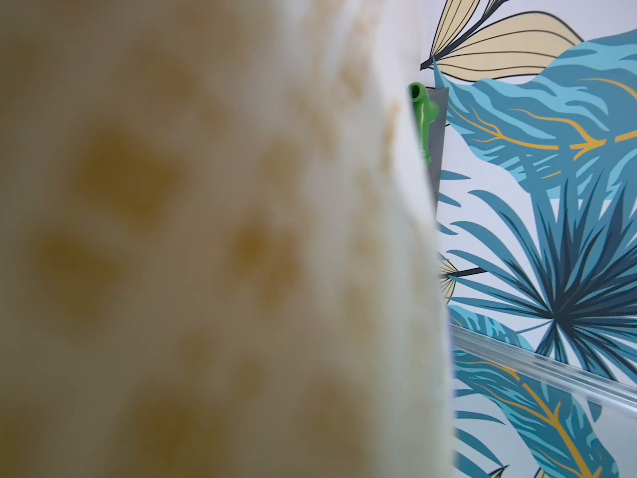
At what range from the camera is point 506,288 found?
1.982 ft

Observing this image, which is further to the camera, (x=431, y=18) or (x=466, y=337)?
(x=466, y=337)

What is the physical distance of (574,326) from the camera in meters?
0.567

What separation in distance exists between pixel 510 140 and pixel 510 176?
2.29 inches

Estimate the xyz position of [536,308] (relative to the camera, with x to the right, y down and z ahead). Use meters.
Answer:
(0.426, 0.127, 0.588)

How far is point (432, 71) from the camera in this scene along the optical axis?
0.513 metres

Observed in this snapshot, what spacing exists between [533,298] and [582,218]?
166 mm

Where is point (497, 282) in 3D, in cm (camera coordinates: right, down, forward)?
(36.6, 8.3, 60.7)

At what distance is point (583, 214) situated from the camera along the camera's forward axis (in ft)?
1.625

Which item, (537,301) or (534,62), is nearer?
(534,62)

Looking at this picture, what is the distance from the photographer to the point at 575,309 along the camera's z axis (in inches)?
21.83

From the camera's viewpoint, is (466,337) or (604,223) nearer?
(604,223)

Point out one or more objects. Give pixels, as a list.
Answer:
- bag [160,247]

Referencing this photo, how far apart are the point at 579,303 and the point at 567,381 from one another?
152 millimetres

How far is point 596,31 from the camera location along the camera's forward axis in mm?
408

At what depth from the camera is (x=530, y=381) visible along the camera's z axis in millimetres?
600

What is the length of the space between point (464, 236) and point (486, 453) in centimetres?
35.8

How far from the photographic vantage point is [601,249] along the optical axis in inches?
19.81
